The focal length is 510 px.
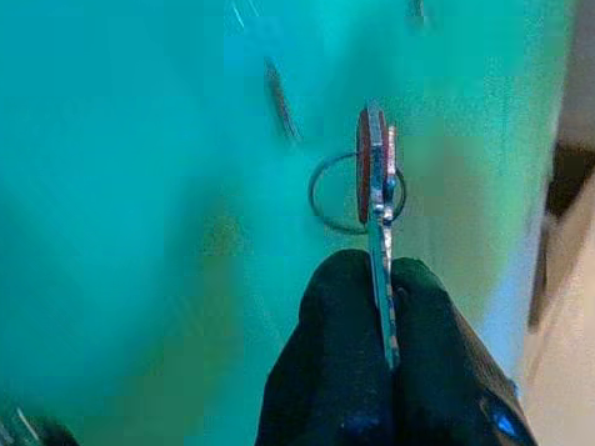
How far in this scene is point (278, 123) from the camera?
12.5 centimetres

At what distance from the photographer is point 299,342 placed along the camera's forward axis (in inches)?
2.82

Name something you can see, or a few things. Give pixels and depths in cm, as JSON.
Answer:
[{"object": "hook", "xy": [280, 100], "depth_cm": 12.4}, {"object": "keys", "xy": [376, 180], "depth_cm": 8.0}]

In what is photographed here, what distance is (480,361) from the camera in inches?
2.54

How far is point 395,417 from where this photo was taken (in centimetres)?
6.3

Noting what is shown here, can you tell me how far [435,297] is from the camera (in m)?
0.074

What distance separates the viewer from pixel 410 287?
7.6cm

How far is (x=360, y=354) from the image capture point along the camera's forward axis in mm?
67

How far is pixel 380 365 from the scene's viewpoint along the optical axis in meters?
0.066
